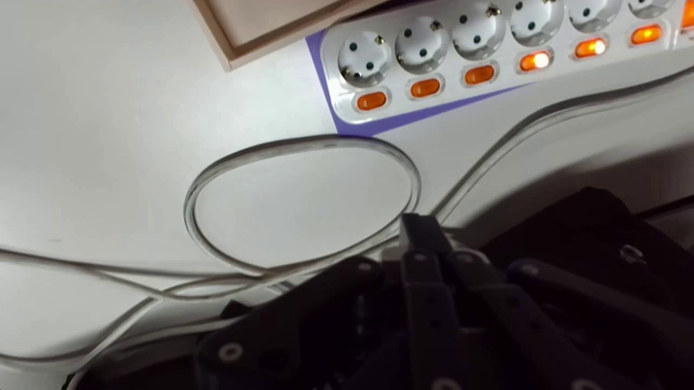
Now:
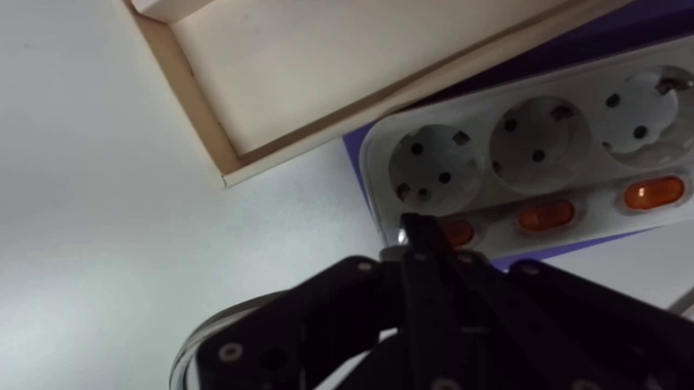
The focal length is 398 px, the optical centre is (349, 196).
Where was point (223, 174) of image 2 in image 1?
[229, 60]
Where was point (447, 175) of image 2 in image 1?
[371, 64]
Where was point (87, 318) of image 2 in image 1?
[117, 169]
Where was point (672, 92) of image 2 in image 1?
[494, 16]
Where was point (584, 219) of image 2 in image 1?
[444, 90]
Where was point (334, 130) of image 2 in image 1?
[302, 32]
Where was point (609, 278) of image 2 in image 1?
[462, 130]
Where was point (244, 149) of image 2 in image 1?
[236, 43]
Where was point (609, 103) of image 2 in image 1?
[462, 21]
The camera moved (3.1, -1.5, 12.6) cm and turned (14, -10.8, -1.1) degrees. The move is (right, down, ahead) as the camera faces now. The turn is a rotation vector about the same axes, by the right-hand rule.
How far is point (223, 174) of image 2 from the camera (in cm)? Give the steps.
In image 1: (229, 60)
Lens distortion: small
Corrected for the turn = (229, 60) rotated by (-14, 10.8, 1.1) degrees = (313, 164)
Disparity in x = 313 − 223 = 90 px
Pixels from centre = 313 − 349 = -36 px
Depth = (focal length × move right − pixels from centre × move ahead) / disparity = (398 × 3.1 − (-36) × 12.6) / 90 = (1233.8 − (-453.6)) / 90 = 1687.4 / 90 = 18.7 cm
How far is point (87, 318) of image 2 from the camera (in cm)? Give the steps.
In image 1: (117, 169)
Lens distortion: small
Corrected for the turn = (117, 169) rotated by (-14, 10.8, 1.1) degrees = (206, 262)
Disparity in x = 206 − 87 = 119 px
Pixels from centre = 206 − 349 = -143 px
Depth = (focal length × move right − pixels from centre × move ahead) / disparity = (398 × 3.1 − (-143) × 12.6) / 119 = (1233.8 − (-1801.8)) / 119 = 3035.6 / 119 = 25.5 cm
